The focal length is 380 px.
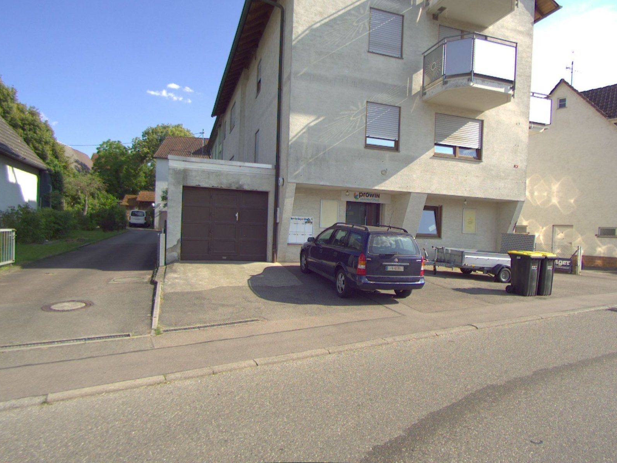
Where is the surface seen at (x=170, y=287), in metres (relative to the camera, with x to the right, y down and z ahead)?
(-2.84, 1.10, 7.76)

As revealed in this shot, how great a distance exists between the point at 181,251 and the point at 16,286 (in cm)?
429

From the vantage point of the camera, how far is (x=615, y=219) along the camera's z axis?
2038cm

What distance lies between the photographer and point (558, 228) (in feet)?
73.1

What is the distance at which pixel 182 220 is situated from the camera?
442 inches

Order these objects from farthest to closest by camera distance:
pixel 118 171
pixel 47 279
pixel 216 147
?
pixel 118 171 → pixel 216 147 → pixel 47 279

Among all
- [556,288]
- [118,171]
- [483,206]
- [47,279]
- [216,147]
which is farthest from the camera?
[118,171]

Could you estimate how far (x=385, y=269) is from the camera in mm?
7543

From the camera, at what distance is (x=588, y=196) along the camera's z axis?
21.2 metres

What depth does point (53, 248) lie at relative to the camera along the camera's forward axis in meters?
13.9

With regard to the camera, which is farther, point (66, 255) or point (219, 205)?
point (66, 255)

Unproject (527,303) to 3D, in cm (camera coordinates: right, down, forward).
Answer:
(480, 152, 835)

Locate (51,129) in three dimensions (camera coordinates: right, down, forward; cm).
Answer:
(-2412, -923, 3556)

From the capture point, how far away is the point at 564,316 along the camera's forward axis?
7356mm

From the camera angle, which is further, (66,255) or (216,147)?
(216,147)

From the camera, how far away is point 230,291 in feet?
25.2

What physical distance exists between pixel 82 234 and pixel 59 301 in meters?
16.2

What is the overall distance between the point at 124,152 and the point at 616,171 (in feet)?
243

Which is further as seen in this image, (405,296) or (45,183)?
(45,183)

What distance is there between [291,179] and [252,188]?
61.5 inches

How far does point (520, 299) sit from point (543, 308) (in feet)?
3.54

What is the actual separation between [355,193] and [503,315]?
6581 mm

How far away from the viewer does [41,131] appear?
30905 mm
